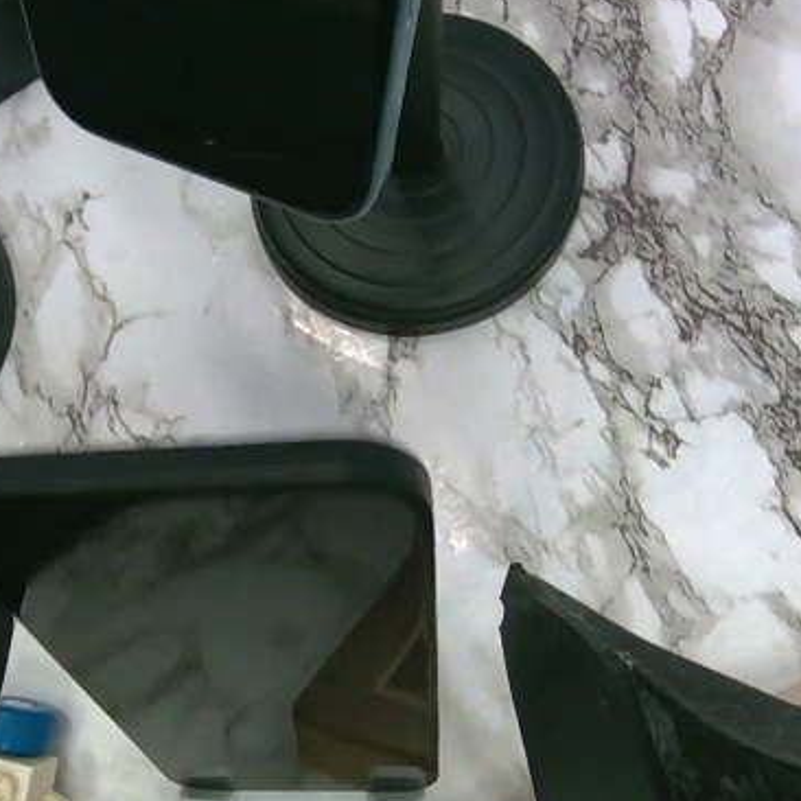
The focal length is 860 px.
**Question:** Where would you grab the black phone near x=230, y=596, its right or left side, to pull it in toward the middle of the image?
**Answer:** Right.

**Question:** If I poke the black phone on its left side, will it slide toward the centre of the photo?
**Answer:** Yes.

